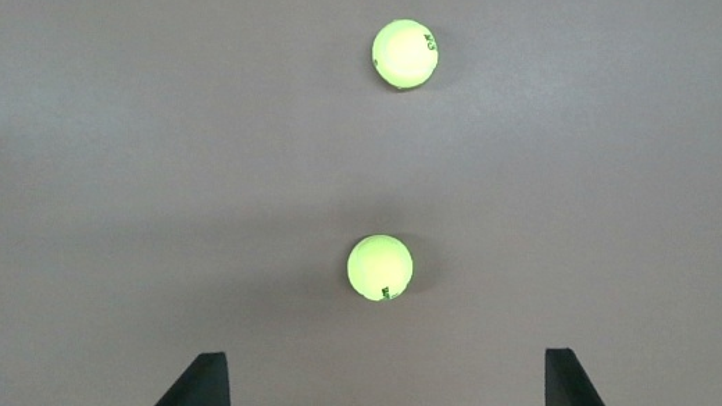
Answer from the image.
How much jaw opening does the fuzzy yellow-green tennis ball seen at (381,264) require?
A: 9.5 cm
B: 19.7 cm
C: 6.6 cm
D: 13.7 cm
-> C: 6.6 cm
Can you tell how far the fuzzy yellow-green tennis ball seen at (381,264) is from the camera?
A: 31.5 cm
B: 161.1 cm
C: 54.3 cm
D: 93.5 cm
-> C: 54.3 cm
